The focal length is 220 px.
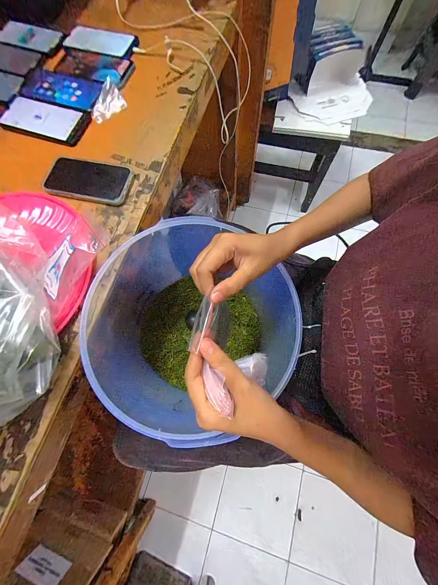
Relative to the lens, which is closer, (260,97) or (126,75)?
(126,75)

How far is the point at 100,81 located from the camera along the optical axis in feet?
1.452

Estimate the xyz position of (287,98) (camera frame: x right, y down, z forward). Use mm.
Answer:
(267, -754, 846)

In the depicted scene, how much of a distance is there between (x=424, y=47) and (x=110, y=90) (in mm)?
1760

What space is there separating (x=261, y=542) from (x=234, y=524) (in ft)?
0.379

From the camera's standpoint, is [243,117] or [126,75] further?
[243,117]

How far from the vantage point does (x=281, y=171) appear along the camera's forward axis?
3.991 feet

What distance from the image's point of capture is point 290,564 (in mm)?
841

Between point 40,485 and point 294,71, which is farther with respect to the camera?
point 294,71

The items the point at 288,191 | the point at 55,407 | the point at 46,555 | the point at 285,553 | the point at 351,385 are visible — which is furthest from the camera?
the point at 288,191

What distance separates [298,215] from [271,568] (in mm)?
1595

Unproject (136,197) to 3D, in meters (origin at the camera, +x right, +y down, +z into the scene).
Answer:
(-0.140, -0.160, 0.370)

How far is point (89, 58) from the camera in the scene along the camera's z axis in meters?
0.454

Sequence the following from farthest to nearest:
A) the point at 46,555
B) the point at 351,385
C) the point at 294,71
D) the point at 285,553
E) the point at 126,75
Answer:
the point at 285,553, the point at 294,71, the point at 46,555, the point at 126,75, the point at 351,385

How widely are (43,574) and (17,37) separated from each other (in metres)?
1.249

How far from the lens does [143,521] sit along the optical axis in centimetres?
79.3

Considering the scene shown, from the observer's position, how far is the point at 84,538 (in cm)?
64.3

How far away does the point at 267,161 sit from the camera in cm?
121.6

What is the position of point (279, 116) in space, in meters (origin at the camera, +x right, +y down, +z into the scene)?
(0.231, -0.674, 0.834)

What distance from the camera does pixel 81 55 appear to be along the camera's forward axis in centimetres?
45.7

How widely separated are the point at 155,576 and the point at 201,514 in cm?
22.0

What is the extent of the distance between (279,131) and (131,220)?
2.596 ft

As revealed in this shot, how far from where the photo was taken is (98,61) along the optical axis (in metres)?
0.450
